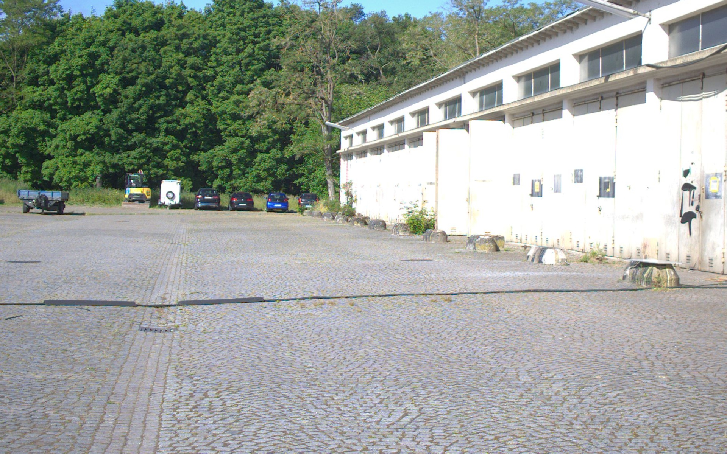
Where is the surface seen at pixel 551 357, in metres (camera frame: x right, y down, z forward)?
(1.77, 1.25, 12.05)

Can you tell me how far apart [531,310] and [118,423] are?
8.72m

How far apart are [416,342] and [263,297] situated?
19.7ft

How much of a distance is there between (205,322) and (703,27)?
510 inches

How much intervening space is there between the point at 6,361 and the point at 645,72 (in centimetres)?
1762

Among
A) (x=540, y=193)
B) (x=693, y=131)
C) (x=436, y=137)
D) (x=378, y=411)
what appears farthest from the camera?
(x=436, y=137)

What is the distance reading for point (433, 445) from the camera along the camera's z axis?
793 cm

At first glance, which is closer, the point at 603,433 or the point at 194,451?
the point at 194,451

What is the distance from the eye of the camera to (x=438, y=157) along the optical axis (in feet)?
152

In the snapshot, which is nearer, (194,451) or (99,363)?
(194,451)

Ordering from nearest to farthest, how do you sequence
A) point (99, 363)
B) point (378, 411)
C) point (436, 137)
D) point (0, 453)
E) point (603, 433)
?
point (0, 453), point (603, 433), point (378, 411), point (99, 363), point (436, 137)

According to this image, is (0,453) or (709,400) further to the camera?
(709,400)

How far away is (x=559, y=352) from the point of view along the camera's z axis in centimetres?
1228

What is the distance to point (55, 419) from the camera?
8.73 meters

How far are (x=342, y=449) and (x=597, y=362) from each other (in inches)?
177

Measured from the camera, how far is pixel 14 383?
10304 mm

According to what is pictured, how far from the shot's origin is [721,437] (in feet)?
26.4

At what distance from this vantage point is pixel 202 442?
8124mm

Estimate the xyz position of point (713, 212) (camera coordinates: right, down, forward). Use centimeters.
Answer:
(643, -18, 2372)

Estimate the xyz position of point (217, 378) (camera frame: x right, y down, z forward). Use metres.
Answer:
(-1.20, 1.30, 10.88)

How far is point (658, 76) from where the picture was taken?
86.2 feet

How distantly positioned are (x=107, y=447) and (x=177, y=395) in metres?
2.08

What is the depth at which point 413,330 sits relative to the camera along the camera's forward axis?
14.5 m
